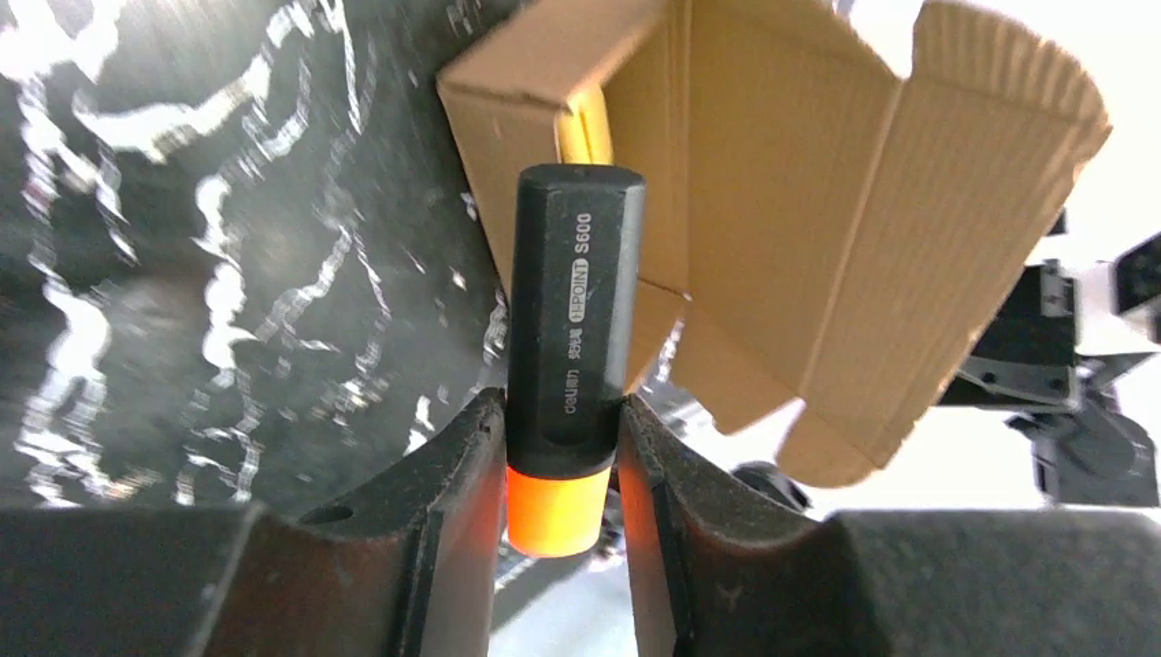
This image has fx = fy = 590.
Given that the marker at (578, 199) won't move, must the box at (860, 188) go left or right to reach it?

Left.

Does the box at (860, 188) have to move farther from or closer to the camera to get to the marker at (578, 199)?

Closer.

Is the marker at (578, 199) wider than 1.3 cm across? Write 1 for yes and 0 for no.

1

